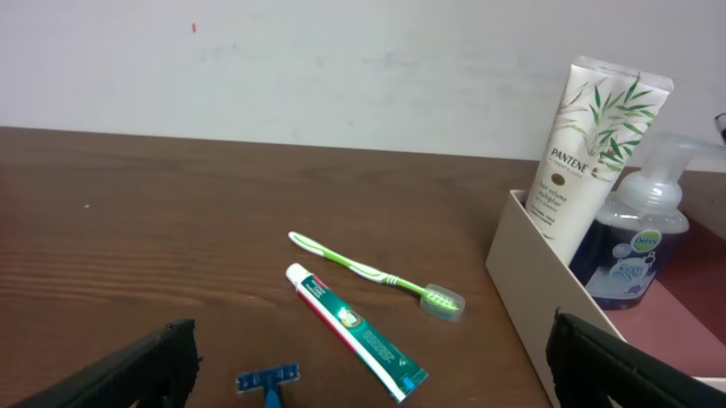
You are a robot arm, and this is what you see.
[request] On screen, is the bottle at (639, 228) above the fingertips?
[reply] Yes
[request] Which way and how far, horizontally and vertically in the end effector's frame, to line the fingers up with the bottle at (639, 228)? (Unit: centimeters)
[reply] 22.4 cm to the right / 7.6 cm down
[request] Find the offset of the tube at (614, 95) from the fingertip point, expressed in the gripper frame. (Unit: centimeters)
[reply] 16.9 cm to the right / 3.0 cm up / 18.4 cm forward
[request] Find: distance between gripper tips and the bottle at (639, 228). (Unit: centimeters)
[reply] Roughly 30.1 cm
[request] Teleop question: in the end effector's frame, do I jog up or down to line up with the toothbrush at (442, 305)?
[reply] Down
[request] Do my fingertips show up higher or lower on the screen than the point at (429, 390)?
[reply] Higher
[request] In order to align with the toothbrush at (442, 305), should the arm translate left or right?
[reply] Right
